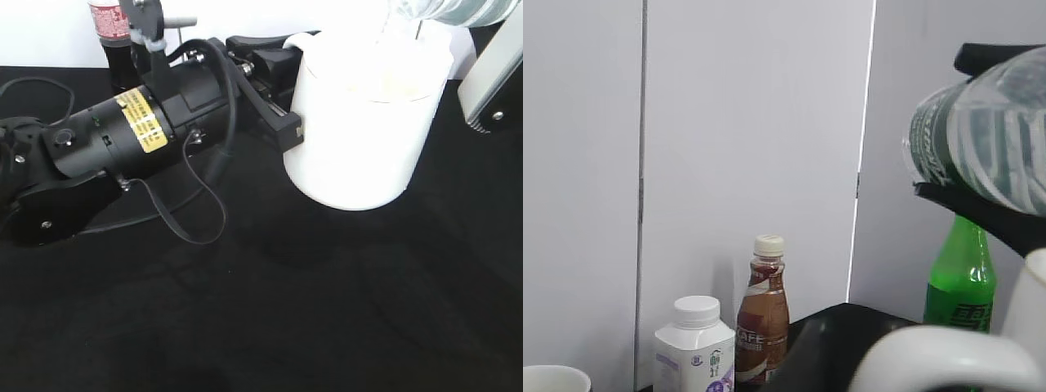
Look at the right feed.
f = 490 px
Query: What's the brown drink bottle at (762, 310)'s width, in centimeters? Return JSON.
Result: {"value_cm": 5.3}
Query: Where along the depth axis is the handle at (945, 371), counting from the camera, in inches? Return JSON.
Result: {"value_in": 3.1}
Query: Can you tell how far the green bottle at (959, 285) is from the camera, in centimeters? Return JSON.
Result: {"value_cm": 44.5}
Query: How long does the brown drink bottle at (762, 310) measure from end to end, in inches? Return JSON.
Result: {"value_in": 6.3}
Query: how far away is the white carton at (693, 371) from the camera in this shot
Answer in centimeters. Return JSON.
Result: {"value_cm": 41.3}
